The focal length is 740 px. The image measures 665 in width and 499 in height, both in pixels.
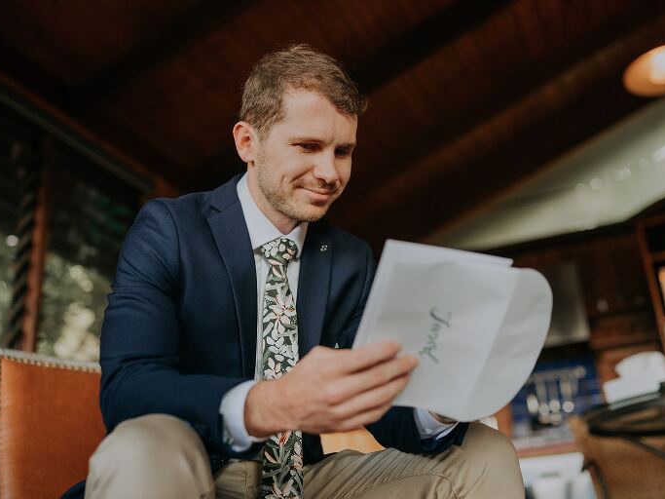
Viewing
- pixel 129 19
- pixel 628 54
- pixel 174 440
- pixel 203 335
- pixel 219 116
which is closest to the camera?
pixel 174 440

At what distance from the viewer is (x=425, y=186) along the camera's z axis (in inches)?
244

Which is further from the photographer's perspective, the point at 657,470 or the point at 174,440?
the point at 657,470

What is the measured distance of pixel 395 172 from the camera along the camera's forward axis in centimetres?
566

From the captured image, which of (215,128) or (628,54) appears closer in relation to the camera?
(215,128)

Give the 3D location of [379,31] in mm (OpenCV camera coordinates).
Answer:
(265, -1233, 4228)

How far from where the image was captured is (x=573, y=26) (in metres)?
5.04

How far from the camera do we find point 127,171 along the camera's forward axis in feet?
13.6

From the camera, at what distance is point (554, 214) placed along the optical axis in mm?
6523

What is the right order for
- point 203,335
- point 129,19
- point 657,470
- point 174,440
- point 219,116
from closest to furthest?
point 174,440, point 203,335, point 657,470, point 129,19, point 219,116

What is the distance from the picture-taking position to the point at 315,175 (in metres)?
1.26

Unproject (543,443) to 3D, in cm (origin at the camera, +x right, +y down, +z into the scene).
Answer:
(151, 139, 534)

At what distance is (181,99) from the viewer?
4017mm

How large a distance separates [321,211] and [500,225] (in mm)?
5613

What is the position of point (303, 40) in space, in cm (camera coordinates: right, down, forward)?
(-15, -110, 394)

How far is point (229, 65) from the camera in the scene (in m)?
3.88

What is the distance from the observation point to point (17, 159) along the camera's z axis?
3567 millimetres

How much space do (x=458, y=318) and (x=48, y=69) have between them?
3268mm

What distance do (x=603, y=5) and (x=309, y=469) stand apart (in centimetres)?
458

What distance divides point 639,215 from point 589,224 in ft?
1.38

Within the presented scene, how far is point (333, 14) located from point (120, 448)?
3.44 m

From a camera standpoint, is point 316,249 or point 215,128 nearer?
point 316,249

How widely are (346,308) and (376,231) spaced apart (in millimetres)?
4932
